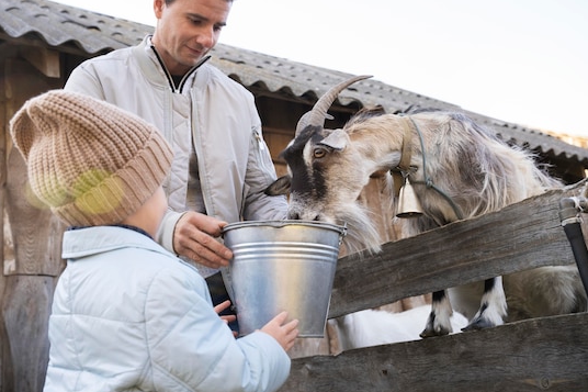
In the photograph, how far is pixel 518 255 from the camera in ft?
8.05

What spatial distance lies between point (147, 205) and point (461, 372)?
1484mm

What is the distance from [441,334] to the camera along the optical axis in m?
3.01

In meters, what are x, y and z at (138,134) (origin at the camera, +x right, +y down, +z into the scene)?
(-0.45, -0.18, 1.86)

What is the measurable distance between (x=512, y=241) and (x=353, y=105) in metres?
4.07

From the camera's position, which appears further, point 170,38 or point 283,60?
point 283,60

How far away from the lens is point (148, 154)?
1859 mm

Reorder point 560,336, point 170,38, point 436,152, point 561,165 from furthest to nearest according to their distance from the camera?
point 561,165 > point 436,152 > point 170,38 > point 560,336

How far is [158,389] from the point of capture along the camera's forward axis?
162 centimetres

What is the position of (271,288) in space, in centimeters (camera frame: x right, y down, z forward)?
(-7, 28, 201)

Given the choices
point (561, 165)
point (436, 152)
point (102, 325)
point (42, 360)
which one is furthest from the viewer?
point (561, 165)

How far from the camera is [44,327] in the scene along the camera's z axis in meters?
4.62

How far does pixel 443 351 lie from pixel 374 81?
8143 millimetres

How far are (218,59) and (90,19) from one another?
1677mm

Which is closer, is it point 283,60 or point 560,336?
point 560,336

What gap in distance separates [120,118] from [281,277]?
0.68 metres

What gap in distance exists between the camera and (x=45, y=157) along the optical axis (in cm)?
181

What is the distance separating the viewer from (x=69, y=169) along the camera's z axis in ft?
5.80

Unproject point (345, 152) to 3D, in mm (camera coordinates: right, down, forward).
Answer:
(284, -244, 3619)

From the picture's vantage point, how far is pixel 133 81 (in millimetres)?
2663

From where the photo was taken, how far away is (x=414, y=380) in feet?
9.34

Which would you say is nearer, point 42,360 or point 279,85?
point 42,360

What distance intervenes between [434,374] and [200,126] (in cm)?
144
